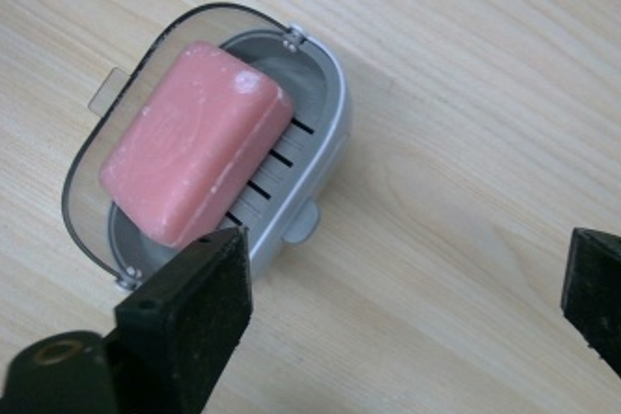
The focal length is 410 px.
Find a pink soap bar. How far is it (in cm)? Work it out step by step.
Pixel: (211, 120)
Endpoints: (138, 225), (249, 68)
Size in the image = √((249 − 138)² + (225 − 68)²) = 192 px
Real size ≈ 7.5 cm
Distance = focal length × real size / size in the image = 410 × 7.5 / 192 = 16.0 cm
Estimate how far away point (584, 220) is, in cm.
22.3
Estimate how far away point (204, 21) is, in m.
0.18
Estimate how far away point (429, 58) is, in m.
0.22
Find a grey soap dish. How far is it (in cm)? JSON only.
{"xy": [275, 207], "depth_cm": 15.3}
